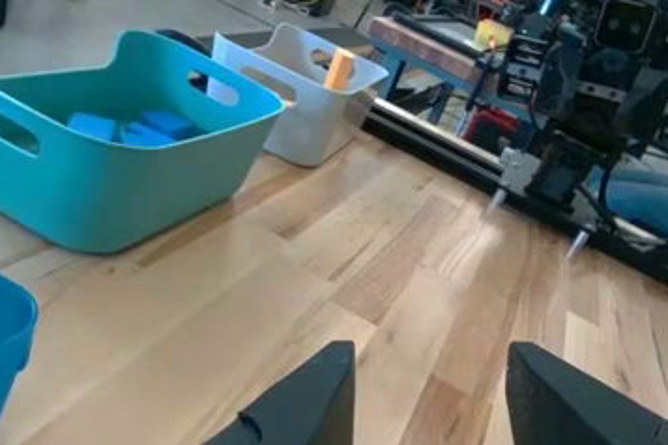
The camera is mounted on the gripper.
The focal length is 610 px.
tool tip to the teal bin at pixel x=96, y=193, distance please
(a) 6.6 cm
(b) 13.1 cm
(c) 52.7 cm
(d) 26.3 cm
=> d
